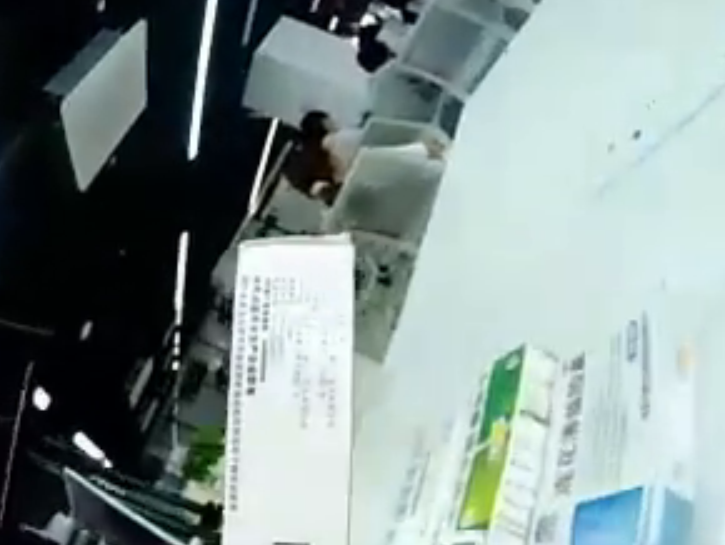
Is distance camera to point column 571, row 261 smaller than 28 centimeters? Nope.
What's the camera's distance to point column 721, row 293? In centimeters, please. ~22.3 centimeters.
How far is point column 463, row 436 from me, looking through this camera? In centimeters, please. ~29.8 centimeters.
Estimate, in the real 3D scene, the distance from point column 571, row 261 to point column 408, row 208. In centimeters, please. ~141.1 centimeters.
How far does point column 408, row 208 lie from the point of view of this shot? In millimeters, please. ~1790 millimeters.
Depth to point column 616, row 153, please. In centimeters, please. ~38.9 centimeters.
